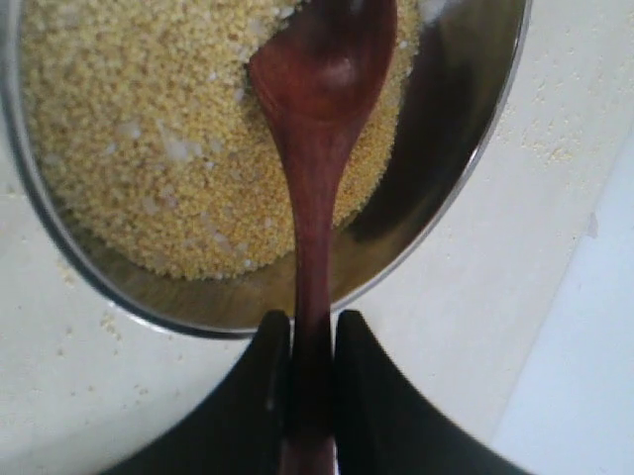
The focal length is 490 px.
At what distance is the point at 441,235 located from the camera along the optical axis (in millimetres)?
291

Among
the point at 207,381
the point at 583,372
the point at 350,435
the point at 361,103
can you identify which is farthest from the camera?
the point at 583,372

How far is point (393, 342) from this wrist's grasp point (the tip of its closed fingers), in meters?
0.206

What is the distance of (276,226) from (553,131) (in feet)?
0.813

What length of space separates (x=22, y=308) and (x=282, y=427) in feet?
0.338

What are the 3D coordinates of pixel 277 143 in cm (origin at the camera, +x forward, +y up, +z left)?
(11.2, 1.7, 0.8)

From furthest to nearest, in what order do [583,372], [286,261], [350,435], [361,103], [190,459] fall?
1. [583,372]
2. [286,261]
3. [361,103]
4. [350,435]
5. [190,459]

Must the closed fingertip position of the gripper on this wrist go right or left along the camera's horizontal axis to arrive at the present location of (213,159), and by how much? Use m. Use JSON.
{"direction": "left", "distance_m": 0.025}

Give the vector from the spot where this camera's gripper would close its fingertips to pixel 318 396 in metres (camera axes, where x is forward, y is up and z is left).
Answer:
(-0.019, -0.005, -0.001)

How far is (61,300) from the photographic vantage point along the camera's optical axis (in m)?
0.161

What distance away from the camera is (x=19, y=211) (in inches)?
5.56

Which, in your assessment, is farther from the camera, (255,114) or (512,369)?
(512,369)

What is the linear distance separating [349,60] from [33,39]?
0.209 feet

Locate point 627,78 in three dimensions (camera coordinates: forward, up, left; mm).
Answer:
(354, 100, -225)

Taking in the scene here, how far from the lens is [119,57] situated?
0.303 ft

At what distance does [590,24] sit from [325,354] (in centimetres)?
28.5

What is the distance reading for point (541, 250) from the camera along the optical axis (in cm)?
39.9

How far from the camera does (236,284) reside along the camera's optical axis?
140mm

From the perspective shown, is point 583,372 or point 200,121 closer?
point 200,121

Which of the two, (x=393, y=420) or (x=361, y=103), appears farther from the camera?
(x=361, y=103)

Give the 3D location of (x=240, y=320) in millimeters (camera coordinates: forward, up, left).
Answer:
(128, -27, 19)

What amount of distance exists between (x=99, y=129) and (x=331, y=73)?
0.166 feet

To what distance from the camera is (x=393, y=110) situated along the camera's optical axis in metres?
0.166

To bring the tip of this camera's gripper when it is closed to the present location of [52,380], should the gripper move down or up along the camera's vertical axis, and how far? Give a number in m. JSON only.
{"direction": "down", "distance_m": 0.025}

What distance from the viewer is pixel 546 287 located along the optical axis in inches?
17.45

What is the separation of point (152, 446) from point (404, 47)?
13.4 centimetres

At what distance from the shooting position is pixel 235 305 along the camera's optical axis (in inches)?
5.19
